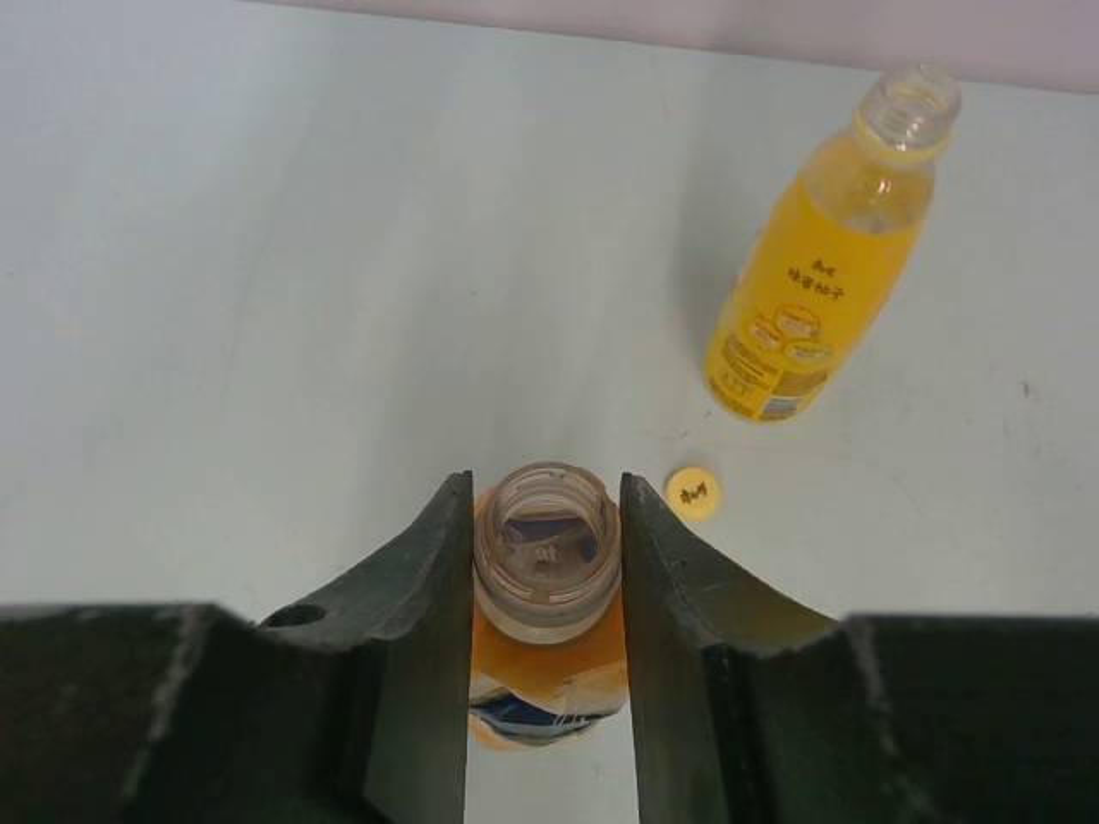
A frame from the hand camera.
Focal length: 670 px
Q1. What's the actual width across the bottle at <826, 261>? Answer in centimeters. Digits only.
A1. 6

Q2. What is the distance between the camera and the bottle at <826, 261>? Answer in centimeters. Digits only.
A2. 26

